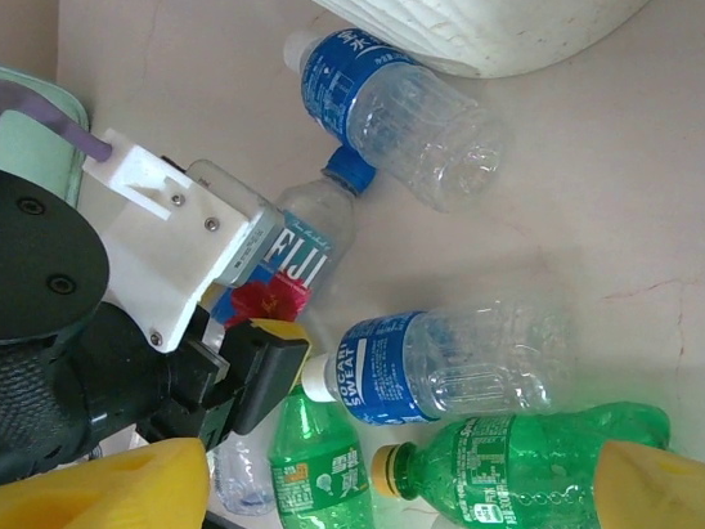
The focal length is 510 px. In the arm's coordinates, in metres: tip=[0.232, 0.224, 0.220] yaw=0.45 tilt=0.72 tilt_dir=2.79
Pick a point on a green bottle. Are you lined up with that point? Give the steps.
Green bottle: at (504, 474)
Going straight down, the gripper lands at: (602, 357)
Error right in the image ≈ -0.034 m
Error up in the image ≈ -0.051 m
Image right, in the arm's axes = (cos(yaw), sin(yaw)) = (cos(0.45), sin(0.45)) = (0.900, 0.435)
Image up, in the arm's axes = (-sin(yaw), cos(yaw)) = (-0.435, 0.900)
Move = error right · image right + error up · image up = -0.034 · (0.900, 0.435) + (-0.051) · (-0.435, 0.900) = (-0.008, -0.061) m
Target = tip + move = (0.232, 0.224) + (-0.008, -0.061) = (0.224, 0.163) m
Distance to move = √((-0.008)² + (-0.061)²) = 0.062 m
Lined up (within 0.02 m)? 0.062 ≥ 0.02, so no
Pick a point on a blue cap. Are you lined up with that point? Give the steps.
Blue cap: at (347, 167)
Going straight down, the gripper lands at: (602, 357)
Error right in the image ≈ -0.147 m
Error up in the image ≈ 0.114 m
Image right, in the arm's axes = (cos(yaw), sin(yaw)) = (cos(0.45), sin(0.45)) = (0.900, 0.435)
Image up, in the arm's axes = (-sin(yaw), cos(yaw)) = (-0.435, 0.900)
Move = error right · image right + error up · image up = -0.147 · (0.900, 0.435) + 0.114 · (-0.435, 0.900) = (-0.182, 0.039) m
Target = tip + move = (0.232, 0.224) + (-0.182, 0.039) = (0.050, 0.263) m
Distance to move = √((-0.182)² + 0.039²) = 0.186 m
Lined up (within 0.02 m)? 0.186 ≥ 0.02, so no
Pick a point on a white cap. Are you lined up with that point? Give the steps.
White cap: at (313, 375)
Going straight down, the gripper lands at: (602, 357)
Error right in the image ≈ -0.161 m
Error up in the image ≈ -0.017 m
Image right, in the arm's axes = (cos(yaw), sin(yaw)) = (cos(0.45), sin(0.45)) = (0.900, 0.435)
Image up, in the arm's axes = (-sin(yaw), cos(yaw)) = (-0.435, 0.900)
Move = error right · image right + error up · image up = -0.161 · (0.900, 0.435) + (-0.017) · (-0.435, 0.900) = (-0.138, -0.085) m
Target = tip + move = (0.232, 0.224) + (-0.138, -0.085) = (0.094, 0.139) m
Distance to move = √((-0.138)² + (-0.085)²) = 0.162 m
Lined up (within 0.02 m)? 0.162 ≥ 0.02, so no
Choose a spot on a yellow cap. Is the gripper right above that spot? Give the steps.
Yellow cap: at (385, 457)
Going straight down, the gripper lands at: (602, 357)
Error right in the image ≈ -0.113 m
Error up in the image ≈ -0.062 m
Image right, in the arm's axes = (cos(yaw), sin(yaw)) = (cos(0.45), sin(0.45)) = (0.900, 0.435)
Image up, in the arm's axes = (-sin(yaw), cos(yaw)) = (-0.435, 0.900)
Move = error right · image right + error up · image up = -0.113 · (0.900, 0.435) + (-0.062) · (-0.435, 0.900) = (-0.075, -0.105) m
Target = tip + move = (0.232, 0.224) + (-0.075, -0.105) = (0.157, 0.119) m
Distance to move = √((-0.075)² + (-0.105)²) = 0.129 m
Lined up (within 0.02 m)? 0.129 ≥ 0.02, so no
